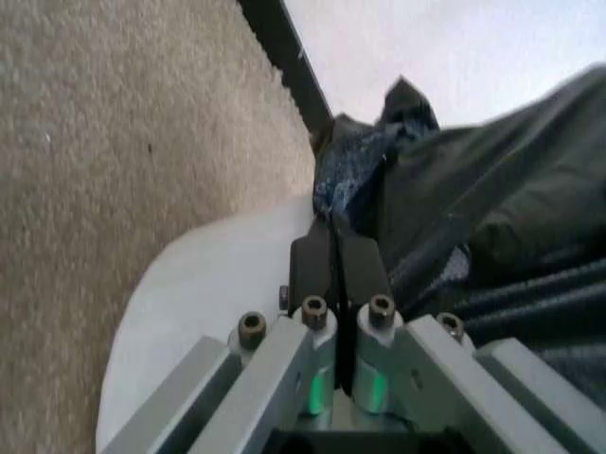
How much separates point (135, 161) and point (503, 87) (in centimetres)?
54.3

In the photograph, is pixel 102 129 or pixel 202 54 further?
pixel 202 54

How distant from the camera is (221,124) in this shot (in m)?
0.329

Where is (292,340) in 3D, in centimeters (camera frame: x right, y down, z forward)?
(-0.2, 2.2, 8.0)

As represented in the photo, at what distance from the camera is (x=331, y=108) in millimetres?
542

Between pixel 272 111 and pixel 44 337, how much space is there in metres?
0.348

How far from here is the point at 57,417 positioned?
0.153 meters

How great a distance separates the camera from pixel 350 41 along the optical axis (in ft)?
1.407

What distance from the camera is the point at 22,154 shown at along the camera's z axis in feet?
0.507

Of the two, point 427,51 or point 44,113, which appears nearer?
point 44,113

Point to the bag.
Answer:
(492, 208)

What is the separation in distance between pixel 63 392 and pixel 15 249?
0.192ft

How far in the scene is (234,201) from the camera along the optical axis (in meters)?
0.343

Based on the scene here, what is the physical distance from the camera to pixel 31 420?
14.4 centimetres

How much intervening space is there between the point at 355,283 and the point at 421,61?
0.439m

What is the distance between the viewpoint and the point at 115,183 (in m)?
0.209

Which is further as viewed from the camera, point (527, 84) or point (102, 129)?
point (527, 84)

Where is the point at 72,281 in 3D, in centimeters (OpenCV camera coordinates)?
(-12.6, 2.1, 16.9)
